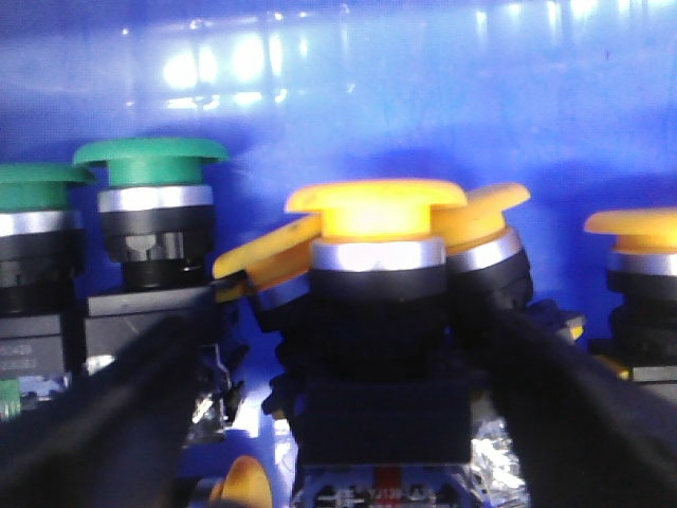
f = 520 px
**Measure how far the yellow button located at (x=363, y=211) is from the gripper's fingertips. (in metres)**
0.041

